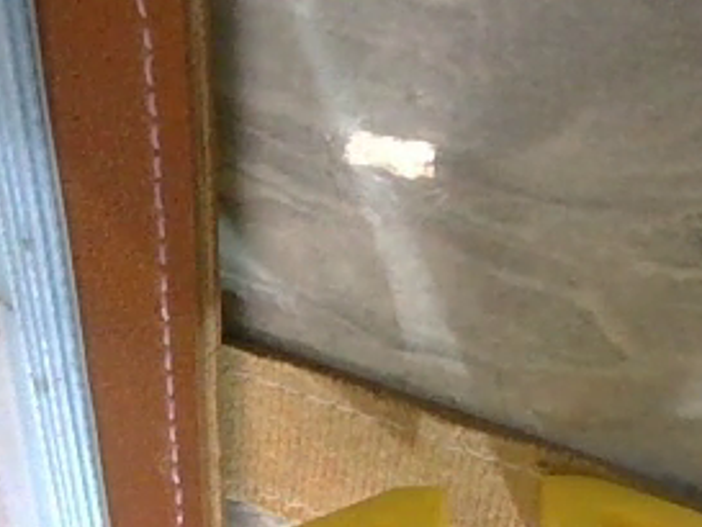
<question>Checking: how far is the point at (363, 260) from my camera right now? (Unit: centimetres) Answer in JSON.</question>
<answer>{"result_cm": 9.0}</answer>
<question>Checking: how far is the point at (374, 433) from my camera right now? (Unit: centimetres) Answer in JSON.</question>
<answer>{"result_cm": 9.9}</answer>
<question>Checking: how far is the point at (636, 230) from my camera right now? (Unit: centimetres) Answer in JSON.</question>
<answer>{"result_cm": 7.6}</answer>
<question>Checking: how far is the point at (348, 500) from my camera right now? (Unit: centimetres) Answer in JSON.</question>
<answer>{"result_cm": 10.6}</answer>
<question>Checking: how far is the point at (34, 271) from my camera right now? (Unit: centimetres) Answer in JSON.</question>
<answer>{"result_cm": 9.6}</answer>
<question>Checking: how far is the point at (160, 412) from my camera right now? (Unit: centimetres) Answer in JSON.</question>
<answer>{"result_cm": 10.2}</answer>
